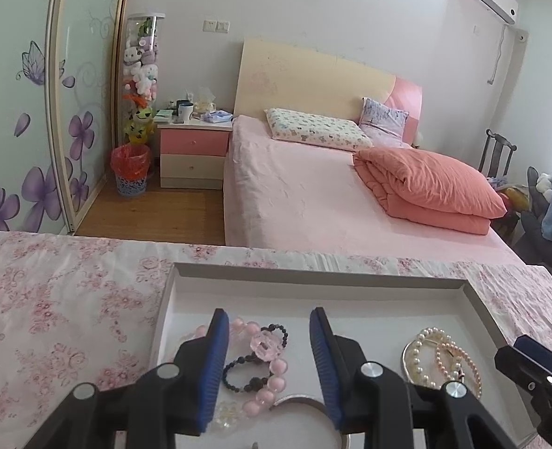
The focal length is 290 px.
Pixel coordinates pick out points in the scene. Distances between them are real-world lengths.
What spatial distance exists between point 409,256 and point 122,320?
94.7 centimetres

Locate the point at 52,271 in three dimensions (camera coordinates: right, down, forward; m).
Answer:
(-0.226, 0.042, 0.223)

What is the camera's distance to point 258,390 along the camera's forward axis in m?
0.171

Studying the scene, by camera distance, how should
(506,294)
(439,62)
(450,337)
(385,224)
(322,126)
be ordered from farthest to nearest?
(439,62) → (322,126) → (385,224) → (506,294) → (450,337)

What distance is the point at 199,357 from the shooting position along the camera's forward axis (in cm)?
7.8

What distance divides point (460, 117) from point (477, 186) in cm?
167.5

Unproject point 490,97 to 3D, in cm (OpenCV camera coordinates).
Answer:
(223.3, -138.1, 215.4)

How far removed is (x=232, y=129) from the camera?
1737mm

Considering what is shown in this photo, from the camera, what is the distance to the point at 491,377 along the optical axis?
0.205 m

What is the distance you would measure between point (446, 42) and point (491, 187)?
1.622 m

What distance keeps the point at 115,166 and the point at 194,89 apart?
0.773 metres

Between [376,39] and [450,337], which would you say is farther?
[376,39]

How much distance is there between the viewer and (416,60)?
1.908 m

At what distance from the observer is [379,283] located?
267 mm

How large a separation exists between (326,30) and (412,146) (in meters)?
1.195

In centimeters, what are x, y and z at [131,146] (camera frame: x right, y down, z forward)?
(-95.8, -53.8, 170.0)

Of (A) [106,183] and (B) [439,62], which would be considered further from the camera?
(B) [439,62]

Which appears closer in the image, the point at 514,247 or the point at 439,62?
the point at 514,247

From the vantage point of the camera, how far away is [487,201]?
1.105 meters

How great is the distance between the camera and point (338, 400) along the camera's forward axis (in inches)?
2.53

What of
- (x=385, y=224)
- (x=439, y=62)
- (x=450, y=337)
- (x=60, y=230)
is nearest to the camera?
(x=450, y=337)

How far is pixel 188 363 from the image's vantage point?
7.4 cm

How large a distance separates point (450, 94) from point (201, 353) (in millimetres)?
2907
